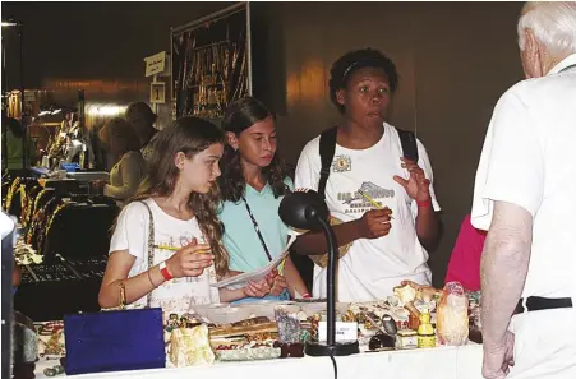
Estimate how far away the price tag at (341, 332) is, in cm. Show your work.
Opposite edges: (317, 331), (357, 332)
Actual span ≈ 10.5 cm
Span in pixels = √((357 − 317)² + (332 − 331)²) = 40 px
Focal length ≈ 930 px
Distance = focal length × actual span / span in pixels = 930 × 10.5 / 40 = 244.1 cm
